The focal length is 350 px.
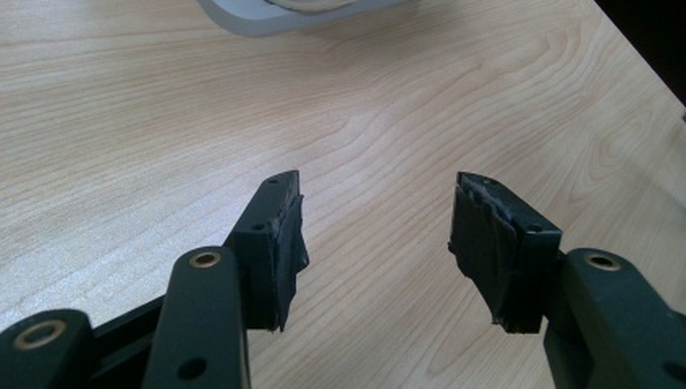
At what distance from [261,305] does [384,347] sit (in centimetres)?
10.1

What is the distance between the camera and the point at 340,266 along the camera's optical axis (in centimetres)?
16.7

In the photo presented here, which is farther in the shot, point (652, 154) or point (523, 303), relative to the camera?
point (652, 154)

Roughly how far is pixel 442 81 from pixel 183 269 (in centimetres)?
23.9

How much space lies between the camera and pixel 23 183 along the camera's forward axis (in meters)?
0.13

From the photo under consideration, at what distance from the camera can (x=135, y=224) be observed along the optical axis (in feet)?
0.45

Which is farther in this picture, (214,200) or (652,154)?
(652,154)

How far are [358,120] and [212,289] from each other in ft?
0.53

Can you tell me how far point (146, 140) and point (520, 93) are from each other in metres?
0.29

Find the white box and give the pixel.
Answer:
(267, 18)

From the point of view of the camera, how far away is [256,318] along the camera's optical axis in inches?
3.12

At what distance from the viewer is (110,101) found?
154 millimetres

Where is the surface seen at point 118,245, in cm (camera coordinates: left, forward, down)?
(8.6, 13.3, 1.9)

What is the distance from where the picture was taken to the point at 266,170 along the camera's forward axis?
171mm

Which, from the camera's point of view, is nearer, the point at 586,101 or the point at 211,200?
the point at 211,200

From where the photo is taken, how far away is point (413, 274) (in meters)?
0.18

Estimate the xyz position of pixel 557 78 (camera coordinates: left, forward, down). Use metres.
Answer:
(-0.209, 0.340, -0.113)

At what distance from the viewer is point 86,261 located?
12.7cm
